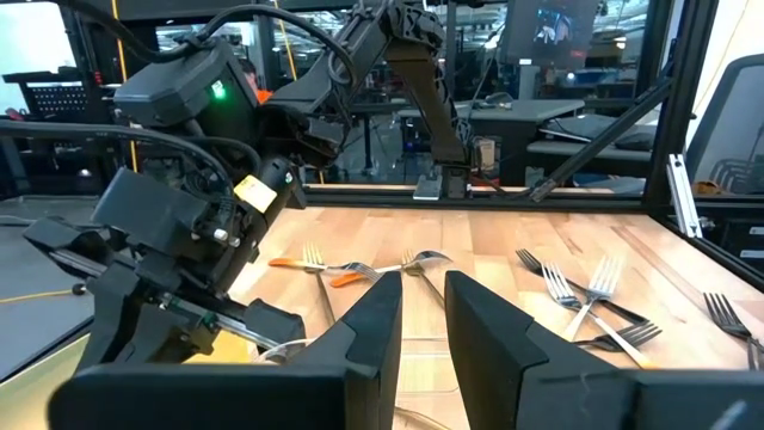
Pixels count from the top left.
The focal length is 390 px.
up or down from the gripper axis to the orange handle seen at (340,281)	down
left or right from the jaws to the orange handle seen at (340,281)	left
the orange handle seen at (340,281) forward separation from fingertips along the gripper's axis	13.3 in
